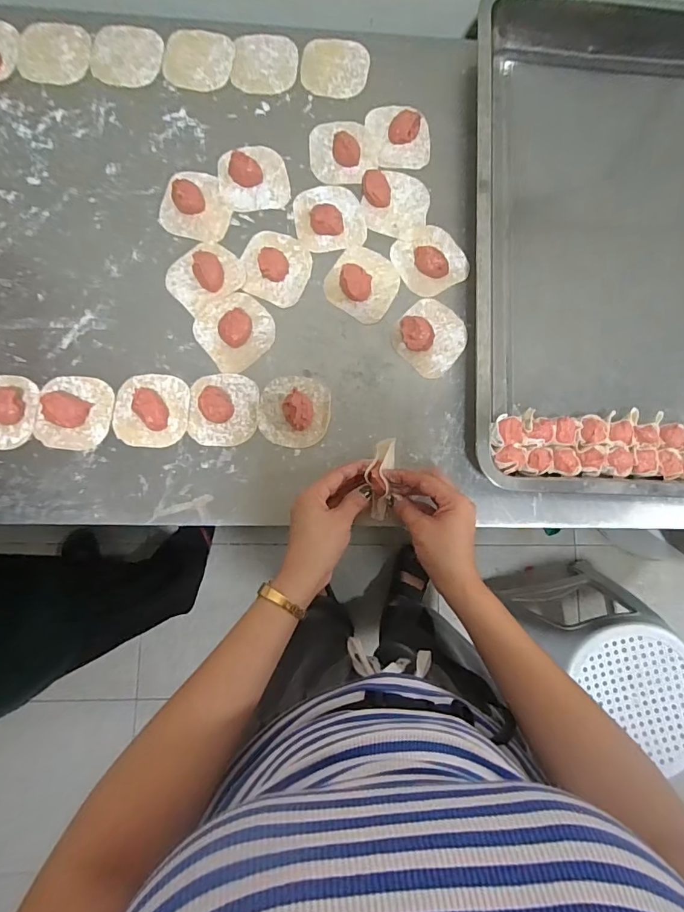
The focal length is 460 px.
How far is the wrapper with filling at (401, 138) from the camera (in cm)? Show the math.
Endpoints: (365, 130), (429, 130)
Real size ≈ 7.6 cm
Apparent size = 429 − 365 = 64 px
Depth = focal length × real size / apparent size = 460 × 7.6 / 64 = 54.6 cm
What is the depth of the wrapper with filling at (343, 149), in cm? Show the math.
Endpoints: (309, 155), (375, 155)
Real size ≈ 7.7 cm
Apparent size = 375 − 309 = 66 px
Depth = focal length × real size / apparent size = 460 × 7.7 / 66 = 53.7 cm
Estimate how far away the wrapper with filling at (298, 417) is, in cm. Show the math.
Endpoints: (257, 413), (331, 413)
Real size ≈ 7.9 cm
Apparent size = 331 − 257 = 74 px
Depth = focal length × real size / apparent size = 460 × 7.9 / 74 = 49.1 cm
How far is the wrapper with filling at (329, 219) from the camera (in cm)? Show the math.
Endpoints: (293, 220), (365, 220)
Real size ≈ 8.1 cm
Apparent size = 365 − 293 = 72 px
Depth = focal length × real size / apparent size = 460 × 8.1 / 72 = 51.8 cm
